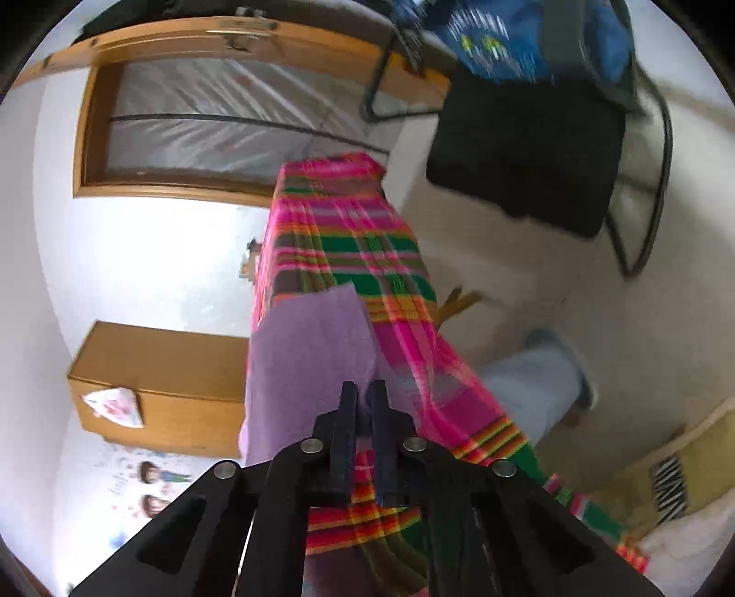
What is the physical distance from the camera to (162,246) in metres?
1.333

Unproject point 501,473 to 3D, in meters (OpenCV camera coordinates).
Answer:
(0.039, 0.046, 0.066)

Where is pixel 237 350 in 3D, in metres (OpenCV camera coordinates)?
(-0.894, 0.242, 1.795)

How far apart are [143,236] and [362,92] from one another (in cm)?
159.2

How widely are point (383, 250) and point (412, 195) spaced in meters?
1.244

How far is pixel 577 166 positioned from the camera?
9.74 inches

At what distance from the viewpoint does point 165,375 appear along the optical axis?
1378mm

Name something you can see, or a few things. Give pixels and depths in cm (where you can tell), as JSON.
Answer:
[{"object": "wooden cabinet", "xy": [161, 381], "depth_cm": 132.9}, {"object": "purple cloth", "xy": [313, 358]}]

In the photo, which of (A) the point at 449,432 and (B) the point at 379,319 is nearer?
(A) the point at 449,432

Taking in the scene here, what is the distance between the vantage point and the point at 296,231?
30.2cm

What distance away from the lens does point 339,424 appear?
0.314 feet

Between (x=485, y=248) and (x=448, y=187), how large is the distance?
0.496 meters

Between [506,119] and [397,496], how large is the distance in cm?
49.7

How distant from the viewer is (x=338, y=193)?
17.59 inches

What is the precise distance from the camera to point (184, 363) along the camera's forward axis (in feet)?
4.988

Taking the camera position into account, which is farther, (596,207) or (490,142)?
(490,142)

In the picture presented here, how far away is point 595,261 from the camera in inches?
21.94

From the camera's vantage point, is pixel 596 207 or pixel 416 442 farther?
pixel 596 207
